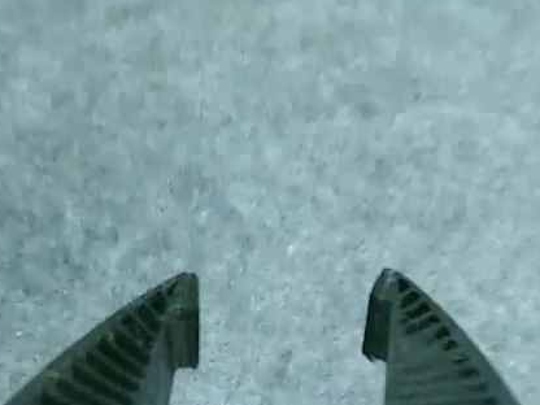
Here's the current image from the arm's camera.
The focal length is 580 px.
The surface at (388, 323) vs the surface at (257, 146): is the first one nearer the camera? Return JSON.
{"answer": true}

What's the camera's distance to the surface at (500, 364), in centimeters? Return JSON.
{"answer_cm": 19.4}

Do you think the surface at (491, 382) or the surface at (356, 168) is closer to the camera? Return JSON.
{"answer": "surface at (491, 382)"}

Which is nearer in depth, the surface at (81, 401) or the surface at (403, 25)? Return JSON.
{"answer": "surface at (81, 401)"}

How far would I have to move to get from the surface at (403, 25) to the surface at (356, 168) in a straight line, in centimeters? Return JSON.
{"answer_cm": 5.5}

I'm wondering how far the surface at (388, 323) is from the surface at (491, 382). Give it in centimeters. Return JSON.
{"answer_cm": 2.2}

